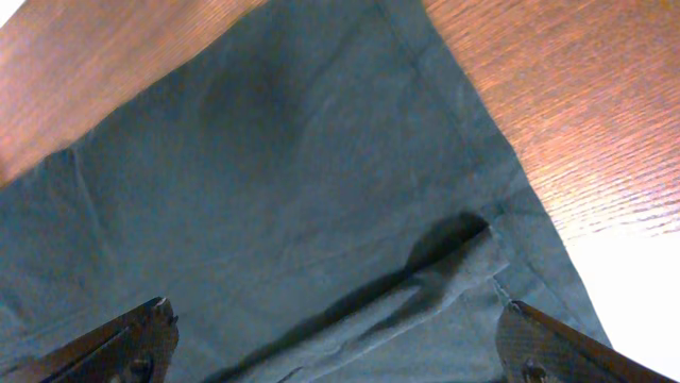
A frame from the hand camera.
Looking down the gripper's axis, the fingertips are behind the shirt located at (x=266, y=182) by 0.184m.
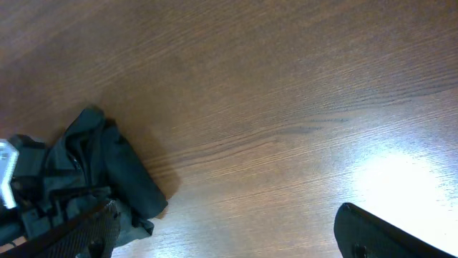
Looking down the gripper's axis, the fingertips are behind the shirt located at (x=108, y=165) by 0.234m.
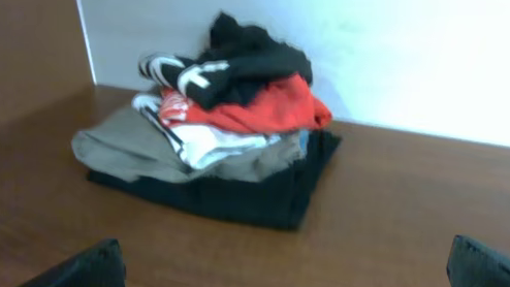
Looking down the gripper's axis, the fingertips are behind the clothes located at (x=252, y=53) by 0.402m.
